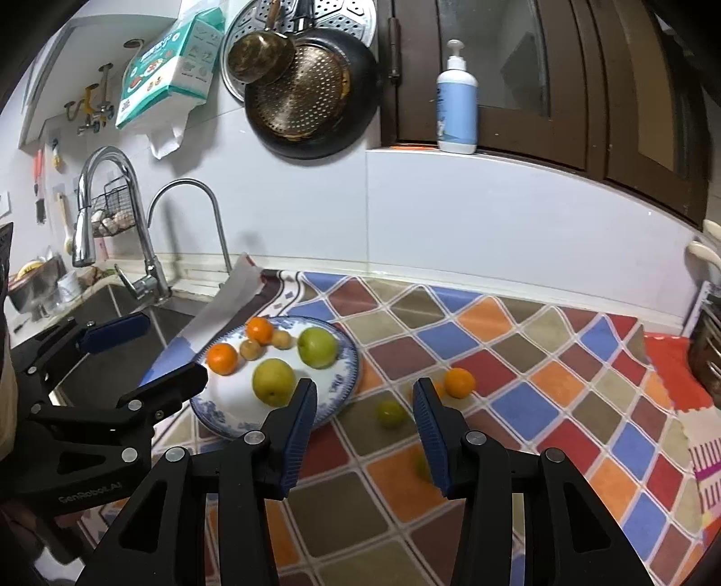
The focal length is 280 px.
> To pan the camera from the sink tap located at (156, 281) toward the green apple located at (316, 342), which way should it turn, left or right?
right
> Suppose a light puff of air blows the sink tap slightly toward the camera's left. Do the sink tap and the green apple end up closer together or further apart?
further apart
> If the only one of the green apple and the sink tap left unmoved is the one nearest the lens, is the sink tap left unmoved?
no
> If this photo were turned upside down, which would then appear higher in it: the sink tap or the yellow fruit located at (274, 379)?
the yellow fruit
